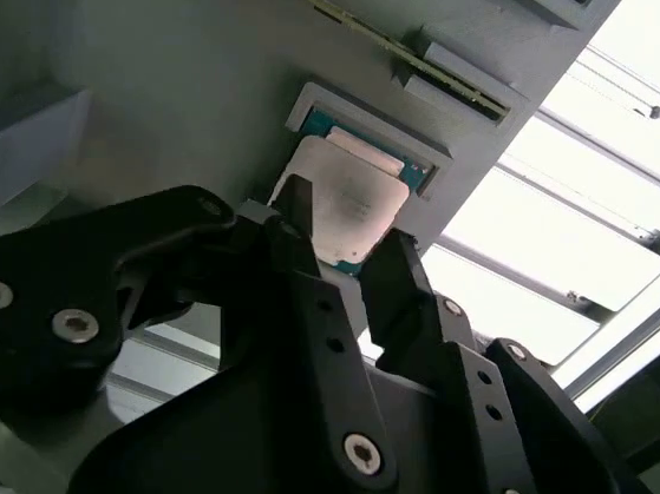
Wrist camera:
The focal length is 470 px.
[request] How far is the surface at (570, 67) located from the surface at (636, 249)?
[reply] 0.086 metres
[request] How far is the surface at (170, 218) located from the surface at (647, 118)?
[reply] 0.171 metres
[request] How far is the surface at (312, 376) located from the surface at (605, 10)?
[reply] 0.145 metres
[request] Estimate the distance between the camera and the surface at (605, 10).
[reply] 0.143 metres
[request] Determine whether the surface at (636, 249) is positioned at a distance of less than 0.31 metres from the camera. Return a boolean.
[reply] true
[request] Tell which is farther away: the surface at (570, 67) or the surface at (312, 376).
[reply] the surface at (570, 67)
[request] Estimate depth: the surface at (170, 218).
[reply] 0.098 metres
[request] Need depth of the surface at (647, 118) from the camera.
[reply] 0.172 metres
